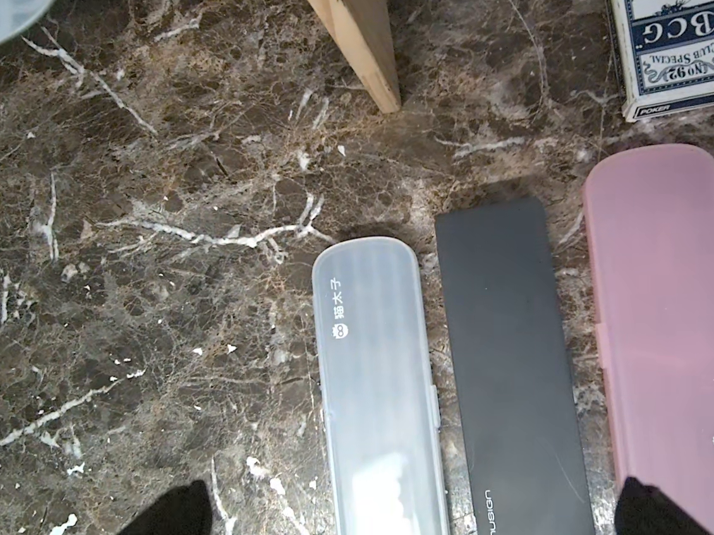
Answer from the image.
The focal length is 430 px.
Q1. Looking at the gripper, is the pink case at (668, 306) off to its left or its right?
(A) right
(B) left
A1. A

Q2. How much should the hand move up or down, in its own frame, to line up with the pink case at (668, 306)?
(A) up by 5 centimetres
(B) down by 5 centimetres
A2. B

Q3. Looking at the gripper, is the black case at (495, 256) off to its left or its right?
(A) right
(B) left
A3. A

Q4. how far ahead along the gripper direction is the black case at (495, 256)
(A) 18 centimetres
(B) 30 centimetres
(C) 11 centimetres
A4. A

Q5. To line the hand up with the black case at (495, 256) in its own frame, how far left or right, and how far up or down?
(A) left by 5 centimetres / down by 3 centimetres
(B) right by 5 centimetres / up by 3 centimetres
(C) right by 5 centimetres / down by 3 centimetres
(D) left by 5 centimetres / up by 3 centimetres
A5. C

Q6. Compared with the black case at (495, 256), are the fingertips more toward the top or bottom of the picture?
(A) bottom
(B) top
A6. A

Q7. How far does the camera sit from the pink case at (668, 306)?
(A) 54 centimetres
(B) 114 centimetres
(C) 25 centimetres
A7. C

